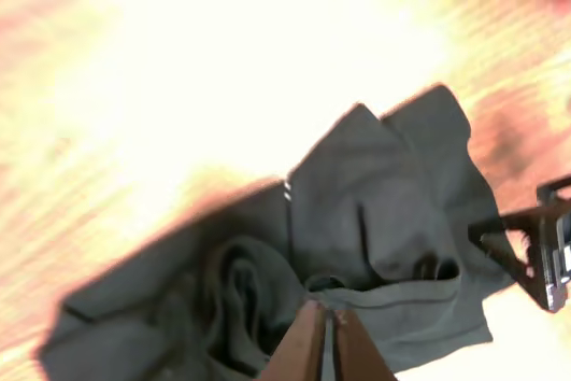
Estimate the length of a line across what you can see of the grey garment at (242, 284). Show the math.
True size ≈ 41.0 cm
Endpoints: (41, 353), (493, 199)
Size in the image = sqrt((493 - 41)^2 + (353 - 199)^2) = 478 px
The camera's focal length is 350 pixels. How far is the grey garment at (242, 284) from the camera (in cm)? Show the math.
Depth = focal length * true size / size in the image = 350 * 41.0 / 478 = 30.0 cm
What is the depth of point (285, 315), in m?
0.297
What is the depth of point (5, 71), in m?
0.253
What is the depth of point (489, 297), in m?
0.349
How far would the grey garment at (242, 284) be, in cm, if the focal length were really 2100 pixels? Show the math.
Depth = focal length * true size / size in the image = 2100 * 41.0 / 478 = 180.1 cm
